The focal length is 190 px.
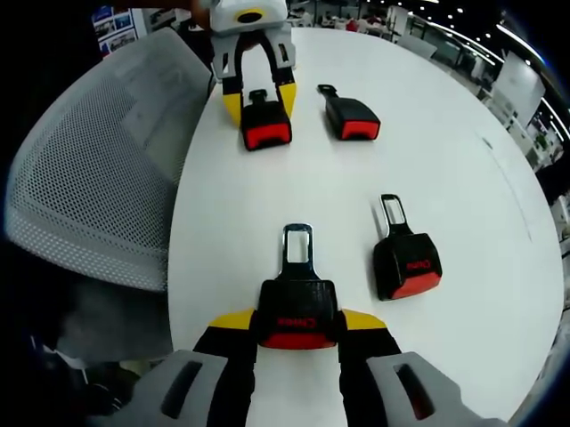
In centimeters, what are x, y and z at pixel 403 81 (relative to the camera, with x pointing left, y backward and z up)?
(-29.6, -33.0, 36.7)

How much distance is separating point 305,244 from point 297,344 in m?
0.080

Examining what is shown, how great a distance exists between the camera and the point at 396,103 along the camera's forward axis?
0.262 meters

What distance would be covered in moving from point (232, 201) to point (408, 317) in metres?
0.192

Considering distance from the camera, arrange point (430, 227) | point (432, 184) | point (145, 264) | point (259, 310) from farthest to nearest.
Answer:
point (432, 184), point (430, 227), point (145, 264), point (259, 310)

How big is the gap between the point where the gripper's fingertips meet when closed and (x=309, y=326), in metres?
0.026

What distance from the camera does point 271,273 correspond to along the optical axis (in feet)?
0.475

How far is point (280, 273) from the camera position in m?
0.136

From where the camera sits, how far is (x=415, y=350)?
11.0 cm

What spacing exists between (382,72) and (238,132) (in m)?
0.444

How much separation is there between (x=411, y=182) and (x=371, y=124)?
79 mm

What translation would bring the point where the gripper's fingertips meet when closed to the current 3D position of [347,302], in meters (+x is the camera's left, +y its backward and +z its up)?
(-0.041, -0.008, -0.003)

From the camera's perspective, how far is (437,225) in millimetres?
159

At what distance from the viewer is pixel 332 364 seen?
112mm

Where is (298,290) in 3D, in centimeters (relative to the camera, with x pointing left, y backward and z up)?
(-0.5, -11.5, -4.5)

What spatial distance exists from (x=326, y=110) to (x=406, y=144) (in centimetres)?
12.0

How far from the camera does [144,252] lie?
14.1 centimetres

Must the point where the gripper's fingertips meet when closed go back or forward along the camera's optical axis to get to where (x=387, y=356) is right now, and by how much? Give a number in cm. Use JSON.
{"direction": "back", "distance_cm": 7.1}

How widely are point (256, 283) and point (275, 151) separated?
0.456 ft

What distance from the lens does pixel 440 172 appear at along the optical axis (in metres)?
0.190

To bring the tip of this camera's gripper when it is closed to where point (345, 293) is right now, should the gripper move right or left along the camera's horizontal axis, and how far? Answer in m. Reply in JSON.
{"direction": "right", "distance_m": 0.039}

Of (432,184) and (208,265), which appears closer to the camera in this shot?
(208,265)

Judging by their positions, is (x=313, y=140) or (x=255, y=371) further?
(x=313, y=140)

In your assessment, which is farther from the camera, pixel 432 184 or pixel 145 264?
pixel 432 184

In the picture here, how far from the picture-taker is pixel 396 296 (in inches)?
4.44

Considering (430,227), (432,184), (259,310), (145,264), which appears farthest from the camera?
(432,184)

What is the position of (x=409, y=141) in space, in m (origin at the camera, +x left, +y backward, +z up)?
(-0.167, -0.212, 0.111)
